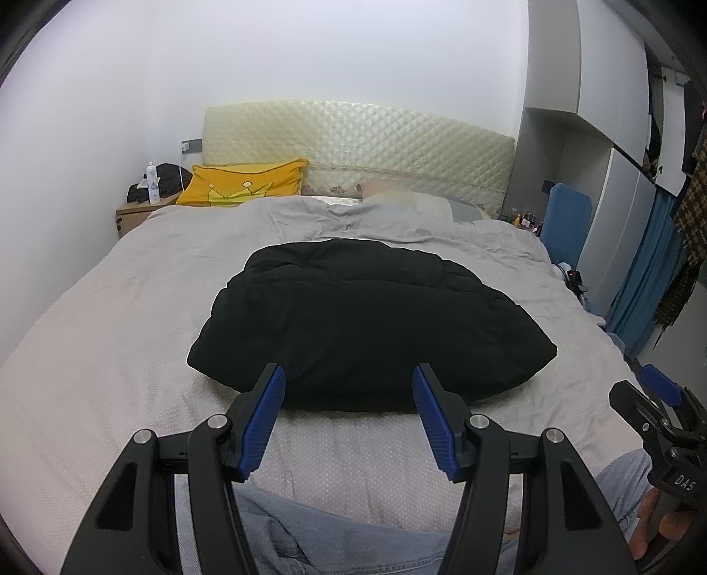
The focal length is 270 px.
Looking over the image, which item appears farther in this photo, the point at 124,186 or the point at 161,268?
the point at 124,186

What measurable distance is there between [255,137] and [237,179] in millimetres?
259

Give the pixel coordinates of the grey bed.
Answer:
(111, 354)

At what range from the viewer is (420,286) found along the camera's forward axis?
1.332 ft

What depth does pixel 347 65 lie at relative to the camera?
3.376 ft

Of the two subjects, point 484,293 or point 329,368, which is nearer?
point 329,368

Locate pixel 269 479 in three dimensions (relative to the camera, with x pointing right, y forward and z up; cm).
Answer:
(-10.0, 28.1, -23.3)

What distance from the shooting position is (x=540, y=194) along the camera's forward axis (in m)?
1.32

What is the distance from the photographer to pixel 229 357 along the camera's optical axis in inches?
13.06

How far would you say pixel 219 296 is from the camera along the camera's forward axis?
1.295 feet

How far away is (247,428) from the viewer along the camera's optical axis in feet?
0.25

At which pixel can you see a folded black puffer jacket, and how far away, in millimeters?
(371, 327), 350 millimeters

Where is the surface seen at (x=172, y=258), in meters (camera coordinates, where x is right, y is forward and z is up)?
(-0.512, 0.676, 0.111)

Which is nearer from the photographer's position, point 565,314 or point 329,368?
point 329,368

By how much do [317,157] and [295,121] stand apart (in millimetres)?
224

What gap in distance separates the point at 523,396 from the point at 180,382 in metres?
0.59

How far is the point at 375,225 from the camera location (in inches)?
36.61

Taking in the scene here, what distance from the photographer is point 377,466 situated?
0.31 meters

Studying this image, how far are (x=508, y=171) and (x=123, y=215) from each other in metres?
2.13
